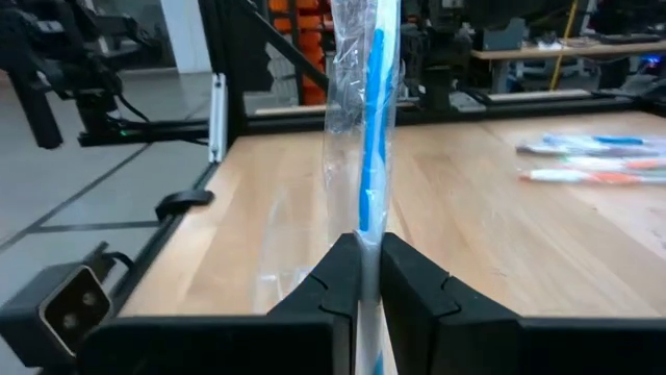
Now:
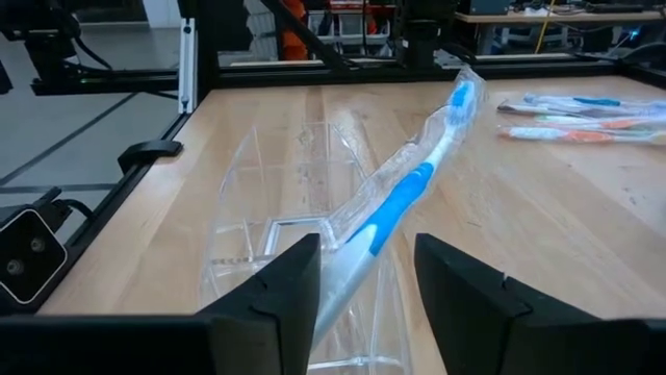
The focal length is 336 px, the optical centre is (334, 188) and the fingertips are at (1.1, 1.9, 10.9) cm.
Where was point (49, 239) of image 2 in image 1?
[98, 293]
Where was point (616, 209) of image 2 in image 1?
[646, 255]
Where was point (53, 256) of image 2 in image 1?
[100, 308]
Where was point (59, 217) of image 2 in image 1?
[105, 269]
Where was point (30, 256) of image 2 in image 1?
[81, 309]
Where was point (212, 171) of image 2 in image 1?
[242, 219]
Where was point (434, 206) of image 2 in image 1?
[457, 254]
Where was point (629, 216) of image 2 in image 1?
[660, 261]
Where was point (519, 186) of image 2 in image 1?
[544, 233]
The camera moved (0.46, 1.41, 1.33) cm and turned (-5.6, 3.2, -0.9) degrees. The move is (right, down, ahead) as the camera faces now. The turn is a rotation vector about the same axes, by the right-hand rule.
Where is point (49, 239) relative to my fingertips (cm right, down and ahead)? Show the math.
Same point in image 1: (98, 293)
Lens distortion: small
With the camera's turn undone = (98, 293) rotated by (5.6, -3.2, 0.9) degrees = (74, 258)
Parallax in x = 74 - 49 = 25 px
Pixels from centre = 74 - 334 = -260 px
Depth = (focal length * move right - pixels from centre * move ahead) / parallax = (336 * 0.46 - (-260) * 1.33) / 25 = (154.56 - (-345.8)) / 25 = 500.36 / 25 = 20.0 cm
Right of the camera: about -17.2 cm
Down from the camera: about 3.0 cm
Offset = (right, down, depth) - fingertips = (-17.2, 3.0, 20.0) - (1.1, 1.9, 10.9) = (-18.3, 1.1, 9.1) cm
Between the fingers? no
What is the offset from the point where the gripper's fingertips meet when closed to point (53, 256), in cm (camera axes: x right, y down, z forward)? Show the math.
Same point in image 1: (100, 308)
Lens distortion: small
With the camera's turn undone = (100, 308) rotated by (5.6, -3.2, 0.9) degrees = (77, 272)
Parallax in x = 77 - 53 = 24 px
Pixels from centre = 77 - 334 = -257 px
Depth = (focal length * move right - pixels from centre * move ahead) / parallax = (336 * 0.46 - (-257) * 1.33) / 24 = (154.56 - (-341.81)) / 24 = 496.37 / 24 = 20.7 cm
Right of the camera: about -17.6 cm
Down from the camera: about 4.2 cm
Offset = (right, down, depth) - fingertips = (-17.6, 4.2, 20.7) - (1.1, 1.9, 10.9) = (-18.7, 2.3, 9.8) cm
Between the fingers? no
